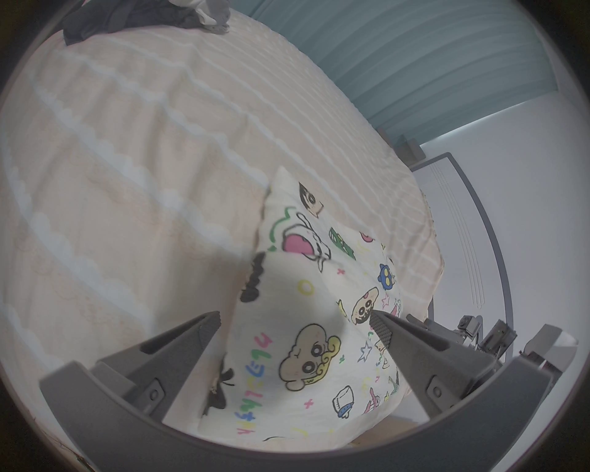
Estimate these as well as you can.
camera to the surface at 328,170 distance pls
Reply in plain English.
Roughly 267 millimetres from the viewpoint.
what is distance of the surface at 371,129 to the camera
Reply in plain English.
The surface at 371,129 sits about 819 millimetres away.
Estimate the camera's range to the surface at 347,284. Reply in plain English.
145 millimetres.
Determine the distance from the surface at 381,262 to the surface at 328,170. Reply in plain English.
Approximately 179 millimetres.
